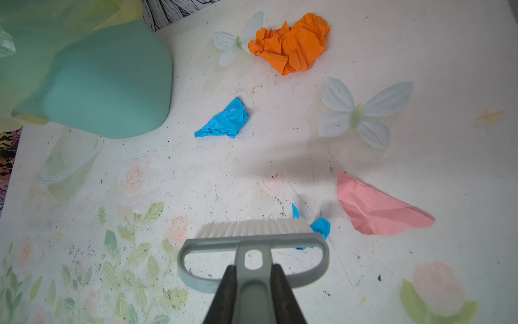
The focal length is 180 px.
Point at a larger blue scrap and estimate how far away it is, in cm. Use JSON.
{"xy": [224, 120], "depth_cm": 30.0}
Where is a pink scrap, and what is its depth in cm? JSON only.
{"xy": [375, 210], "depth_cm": 20.9}
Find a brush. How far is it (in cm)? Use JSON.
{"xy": [254, 243], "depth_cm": 11.2}
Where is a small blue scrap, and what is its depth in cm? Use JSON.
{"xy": [321, 225], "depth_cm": 20.6}
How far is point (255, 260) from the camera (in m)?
0.19
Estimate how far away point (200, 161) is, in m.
0.31
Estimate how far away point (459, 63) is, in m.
0.21
